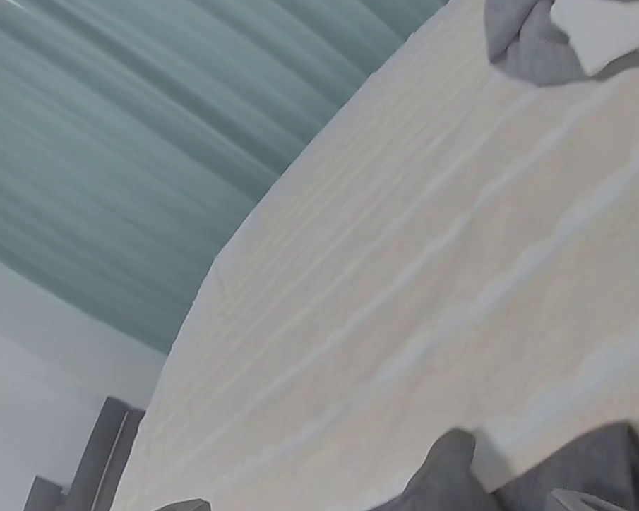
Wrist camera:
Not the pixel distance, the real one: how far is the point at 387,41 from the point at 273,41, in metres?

0.424

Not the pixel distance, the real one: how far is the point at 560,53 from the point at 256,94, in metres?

1.385

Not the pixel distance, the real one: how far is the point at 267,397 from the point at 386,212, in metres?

0.224

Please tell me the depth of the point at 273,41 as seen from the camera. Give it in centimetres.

132.8

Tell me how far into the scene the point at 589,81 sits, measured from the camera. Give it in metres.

0.220

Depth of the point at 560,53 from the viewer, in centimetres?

23.4

